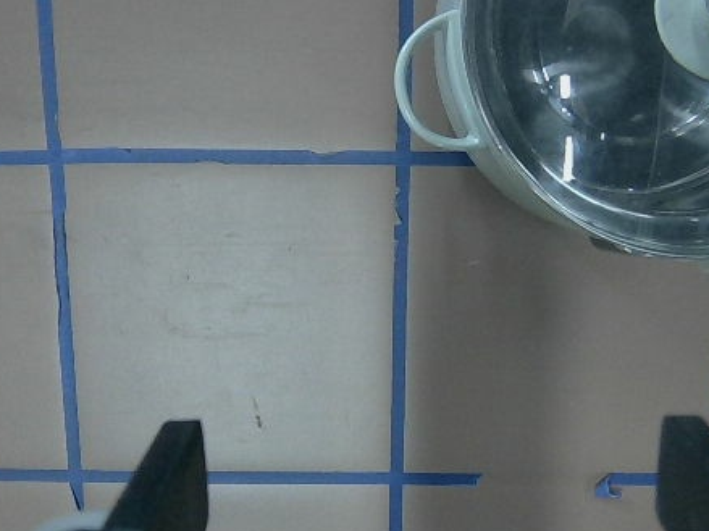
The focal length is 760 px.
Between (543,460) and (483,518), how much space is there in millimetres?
61

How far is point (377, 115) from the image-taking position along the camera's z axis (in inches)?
19.53

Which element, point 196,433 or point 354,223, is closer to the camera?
point 196,433

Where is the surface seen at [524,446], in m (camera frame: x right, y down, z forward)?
(0.121, 0.129, 0.539)

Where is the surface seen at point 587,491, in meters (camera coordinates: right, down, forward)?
(0.169, 0.164, 0.545)

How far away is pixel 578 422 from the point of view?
535 mm

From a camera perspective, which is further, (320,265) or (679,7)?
(320,265)

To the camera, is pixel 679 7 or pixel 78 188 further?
pixel 78 188

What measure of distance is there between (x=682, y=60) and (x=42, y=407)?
0.46 meters

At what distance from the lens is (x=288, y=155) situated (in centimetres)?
50.2

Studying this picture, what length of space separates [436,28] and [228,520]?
0.38 meters

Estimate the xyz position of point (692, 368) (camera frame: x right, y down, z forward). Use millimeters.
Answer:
(238, 73, 526)

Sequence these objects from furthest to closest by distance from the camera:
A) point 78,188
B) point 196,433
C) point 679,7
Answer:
point 78,188 → point 679,7 → point 196,433

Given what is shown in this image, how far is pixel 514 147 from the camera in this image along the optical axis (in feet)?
1.20

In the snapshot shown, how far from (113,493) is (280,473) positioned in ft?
0.39

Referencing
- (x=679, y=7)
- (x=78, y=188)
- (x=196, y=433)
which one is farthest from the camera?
(x=78, y=188)

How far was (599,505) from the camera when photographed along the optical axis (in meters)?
0.55

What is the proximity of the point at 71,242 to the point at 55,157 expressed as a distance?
0.06 meters

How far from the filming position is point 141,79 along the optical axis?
49.1cm

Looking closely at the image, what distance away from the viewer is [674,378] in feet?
1.73

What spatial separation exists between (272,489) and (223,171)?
0.754 feet

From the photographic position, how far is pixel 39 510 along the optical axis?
1.810 ft

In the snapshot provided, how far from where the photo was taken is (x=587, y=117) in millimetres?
429
